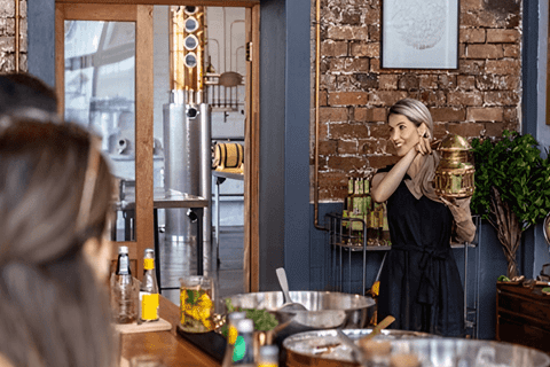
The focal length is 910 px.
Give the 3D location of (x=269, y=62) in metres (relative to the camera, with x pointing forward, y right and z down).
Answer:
(5.26, -0.03, -0.70)

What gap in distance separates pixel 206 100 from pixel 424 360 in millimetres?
10314

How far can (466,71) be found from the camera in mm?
5278

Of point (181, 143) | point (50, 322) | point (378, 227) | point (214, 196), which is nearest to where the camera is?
point (50, 322)

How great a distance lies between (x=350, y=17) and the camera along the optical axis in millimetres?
5080

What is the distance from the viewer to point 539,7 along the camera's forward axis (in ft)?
17.4

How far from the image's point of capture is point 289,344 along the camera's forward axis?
7.45 ft

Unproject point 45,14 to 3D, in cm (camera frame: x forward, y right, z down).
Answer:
(473, -118, -87)

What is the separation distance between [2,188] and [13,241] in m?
0.07

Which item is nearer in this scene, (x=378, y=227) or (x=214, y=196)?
(x=378, y=227)

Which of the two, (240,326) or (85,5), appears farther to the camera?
(85,5)

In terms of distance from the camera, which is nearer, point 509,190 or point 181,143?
point 509,190

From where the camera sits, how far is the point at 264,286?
17.4ft

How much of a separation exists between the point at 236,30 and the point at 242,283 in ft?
20.7

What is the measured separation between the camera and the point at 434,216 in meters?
3.95

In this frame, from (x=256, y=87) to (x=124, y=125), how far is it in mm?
809

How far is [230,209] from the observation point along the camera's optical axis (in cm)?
1436

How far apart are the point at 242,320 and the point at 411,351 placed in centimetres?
35

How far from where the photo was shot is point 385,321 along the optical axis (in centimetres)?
249

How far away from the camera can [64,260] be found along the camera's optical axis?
3.93 ft

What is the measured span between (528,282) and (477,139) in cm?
93

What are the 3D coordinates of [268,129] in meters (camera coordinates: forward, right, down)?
(5.29, -0.04, -0.32)

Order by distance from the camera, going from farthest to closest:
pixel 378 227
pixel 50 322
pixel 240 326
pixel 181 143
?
1. pixel 181 143
2. pixel 378 227
3. pixel 240 326
4. pixel 50 322
